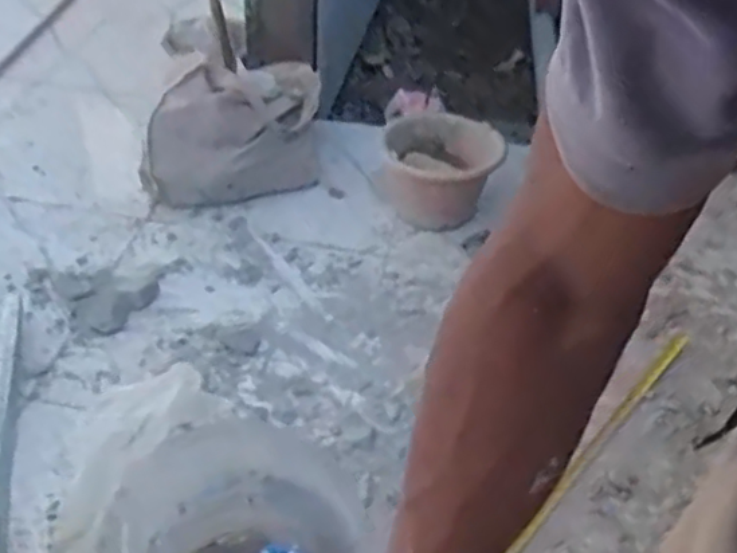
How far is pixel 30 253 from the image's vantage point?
149.4 cm

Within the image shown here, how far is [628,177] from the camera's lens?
28.4 centimetres

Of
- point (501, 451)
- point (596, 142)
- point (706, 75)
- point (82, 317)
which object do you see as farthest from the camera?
point (82, 317)

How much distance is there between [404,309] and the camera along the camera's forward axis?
1.504 metres

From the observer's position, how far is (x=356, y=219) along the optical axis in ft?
5.607

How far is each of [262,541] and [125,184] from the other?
3.158 feet

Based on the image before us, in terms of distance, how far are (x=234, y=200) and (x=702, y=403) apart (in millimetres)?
970

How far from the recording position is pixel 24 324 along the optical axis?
136.7 centimetres

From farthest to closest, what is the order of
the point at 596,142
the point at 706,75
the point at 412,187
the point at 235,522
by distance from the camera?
the point at 412,187
the point at 235,522
the point at 596,142
the point at 706,75

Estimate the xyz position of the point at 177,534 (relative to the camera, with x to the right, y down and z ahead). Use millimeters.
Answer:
(-234, 317, 971)

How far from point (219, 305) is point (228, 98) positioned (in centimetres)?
44.6

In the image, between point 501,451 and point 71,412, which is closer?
point 501,451

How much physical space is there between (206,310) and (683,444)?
0.839 meters

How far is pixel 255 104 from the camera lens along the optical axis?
167.3cm

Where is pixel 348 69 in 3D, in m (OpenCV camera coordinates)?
(-0.069, -0.707, 2.728)

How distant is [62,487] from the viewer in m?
1.125

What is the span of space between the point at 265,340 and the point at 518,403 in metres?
1.052

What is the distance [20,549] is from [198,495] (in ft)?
0.998

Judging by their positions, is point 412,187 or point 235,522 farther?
point 412,187

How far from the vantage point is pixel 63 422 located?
3.960 feet

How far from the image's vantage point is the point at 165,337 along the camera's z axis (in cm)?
137.7

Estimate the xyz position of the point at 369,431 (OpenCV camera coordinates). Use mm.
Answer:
(2, 240, 1241)

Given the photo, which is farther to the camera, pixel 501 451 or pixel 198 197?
pixel 198 197
